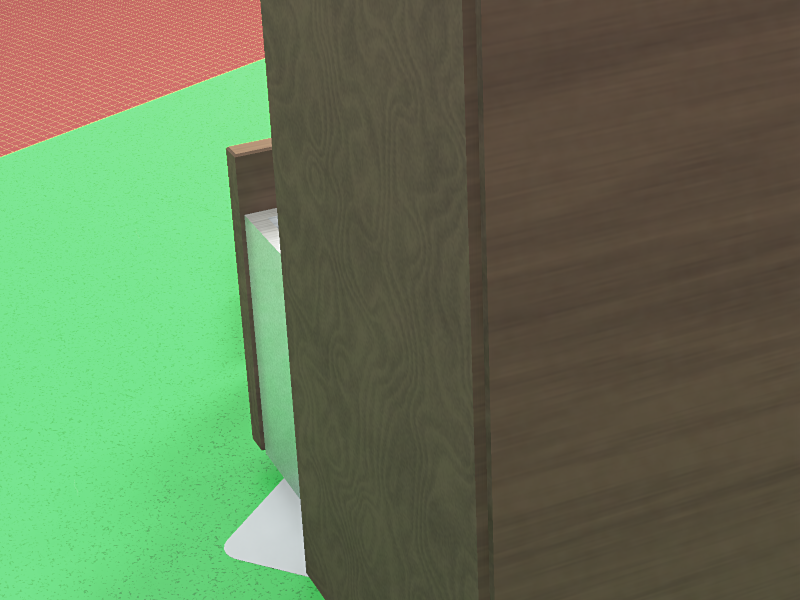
### Give me the depth of point (531, 164). Report lengths in cm.
About 53.6 cm.

### Quick one: point (82, 18) nearer the lens than point (778, 537)? Write 1 for yes and 0 for no.
0

### How far off is point (698, 488) from whoever took this picture, in cm?
About 61.9 cm.

### For this photo, is point (494, 529) or point (52, 551) closer to the camera?
Point (494, 529).

